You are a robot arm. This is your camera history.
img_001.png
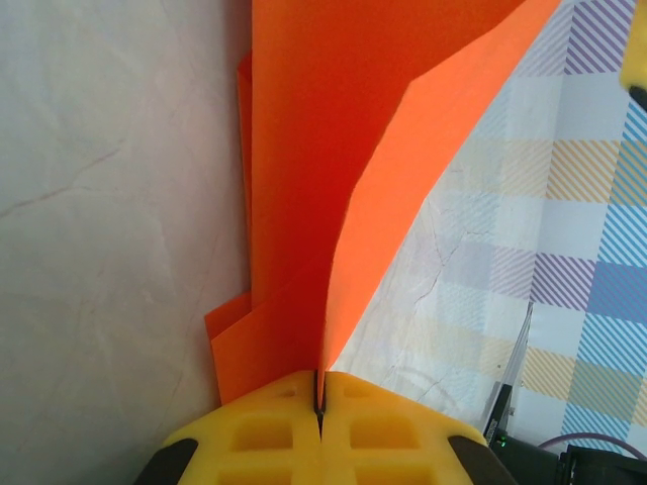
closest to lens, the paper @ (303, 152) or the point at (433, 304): The paper @ (303, 152).
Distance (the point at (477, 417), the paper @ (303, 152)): 14.4 inches.
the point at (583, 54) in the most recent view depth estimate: 21.1 inches.
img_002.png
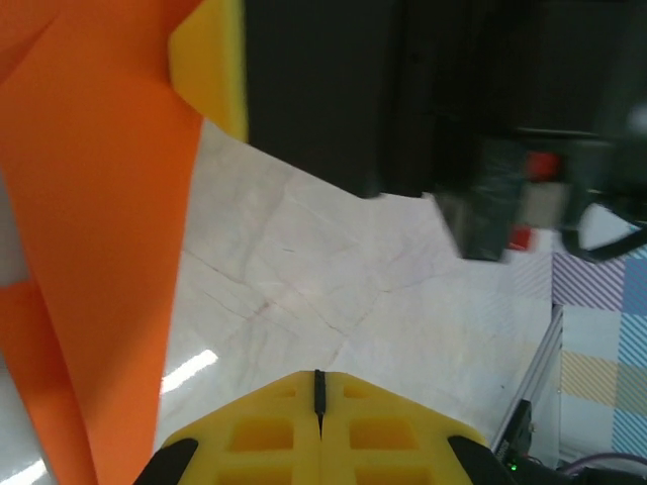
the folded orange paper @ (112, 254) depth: 4.3 inches.
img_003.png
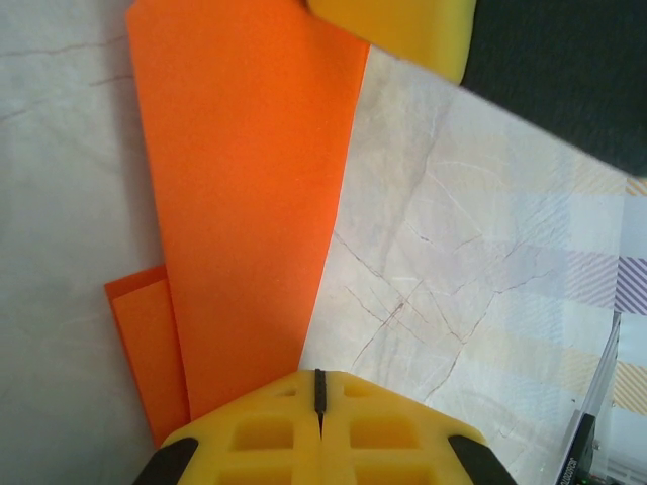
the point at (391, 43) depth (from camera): 2.5 inches.
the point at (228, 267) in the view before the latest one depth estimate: 5.5 inches.
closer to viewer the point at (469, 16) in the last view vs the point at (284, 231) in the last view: The point at (469, 16) in the last view.
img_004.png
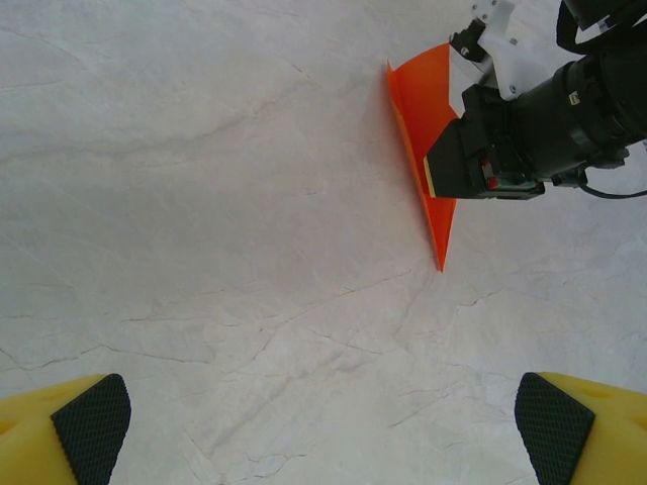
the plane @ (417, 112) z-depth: 13.9 inches.
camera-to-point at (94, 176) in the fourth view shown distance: 9.4 inches.
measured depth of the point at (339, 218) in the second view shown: 7.2 inches.
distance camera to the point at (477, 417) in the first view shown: 14.0 inches.
